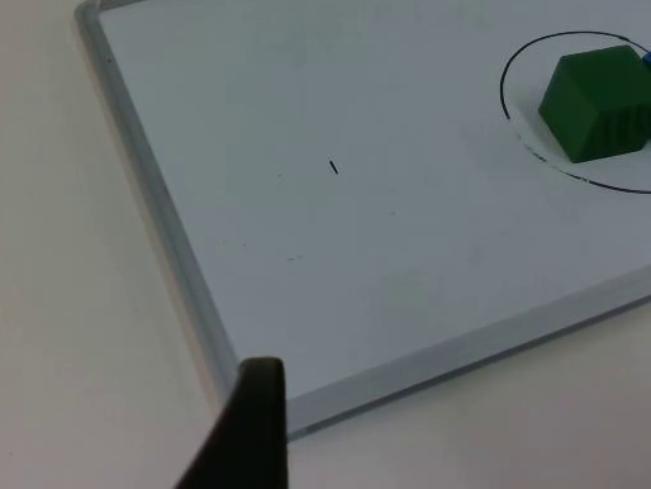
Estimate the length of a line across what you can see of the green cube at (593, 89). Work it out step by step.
Actual span ≈ 6.8 cm
Opposite edges: (587, 52), (606, 156)
Span in pixels = √((606 - 587)² + (156 - 52)²) = 106 px
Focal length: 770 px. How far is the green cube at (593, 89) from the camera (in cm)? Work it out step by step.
Distance = focal length × actual span / span in pixels = 770 × 6.8 / 106 = 49.4 cm
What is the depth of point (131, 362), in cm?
42.7
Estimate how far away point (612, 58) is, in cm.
49.6
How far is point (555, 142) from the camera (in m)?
0.52
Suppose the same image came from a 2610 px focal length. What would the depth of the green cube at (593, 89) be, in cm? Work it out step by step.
Distance = focal length × actual span / span in pixels = 2610 × 6.8 / 106 = 167.4 cm
